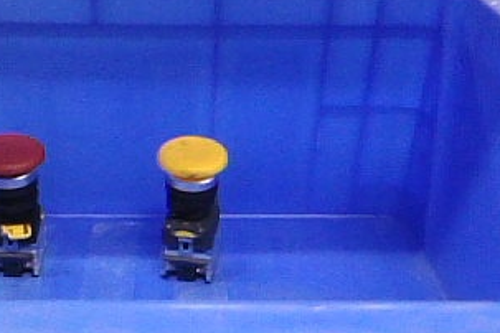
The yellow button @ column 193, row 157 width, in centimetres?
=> 3.6cm
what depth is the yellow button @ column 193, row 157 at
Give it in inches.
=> 16.1in
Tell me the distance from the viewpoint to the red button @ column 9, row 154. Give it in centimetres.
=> 40.9cm
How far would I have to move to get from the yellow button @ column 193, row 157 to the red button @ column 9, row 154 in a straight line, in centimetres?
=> 9.4cm
